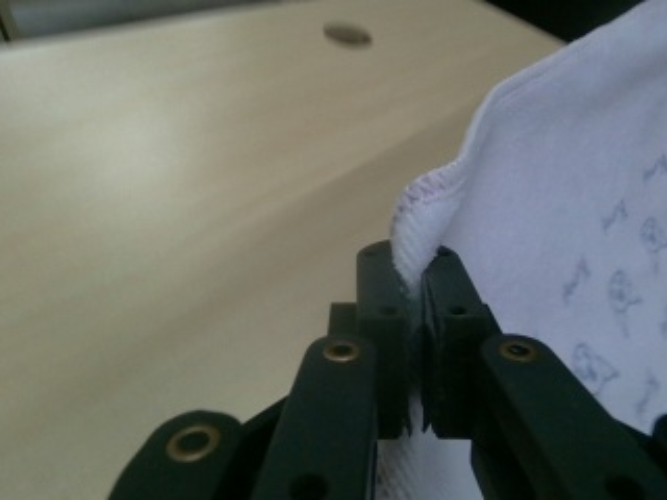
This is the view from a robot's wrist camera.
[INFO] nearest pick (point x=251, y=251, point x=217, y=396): point x=217, y=396
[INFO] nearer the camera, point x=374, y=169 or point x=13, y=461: point x=13, y=461
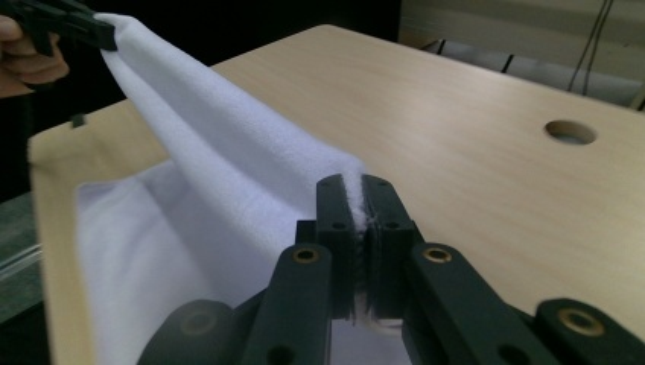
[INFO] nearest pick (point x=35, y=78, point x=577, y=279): point x=577, y=279
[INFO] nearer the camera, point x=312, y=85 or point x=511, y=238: point x=511, y=238
